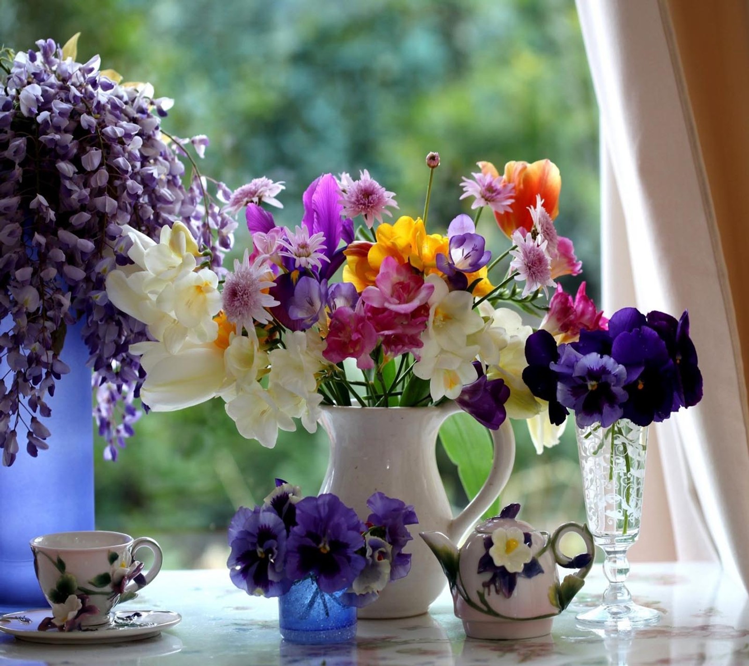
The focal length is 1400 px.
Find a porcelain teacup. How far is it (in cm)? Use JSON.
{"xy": [89, 574], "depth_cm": 101.0}
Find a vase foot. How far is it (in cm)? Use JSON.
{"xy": [619, 617], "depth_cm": 107.3}
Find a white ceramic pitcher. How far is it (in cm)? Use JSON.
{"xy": [408, 480], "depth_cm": 107.6}
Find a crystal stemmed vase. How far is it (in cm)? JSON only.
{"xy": [614, 513], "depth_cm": 106.2}
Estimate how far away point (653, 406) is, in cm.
100.3
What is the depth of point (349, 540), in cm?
97.2
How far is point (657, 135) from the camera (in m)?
1.177
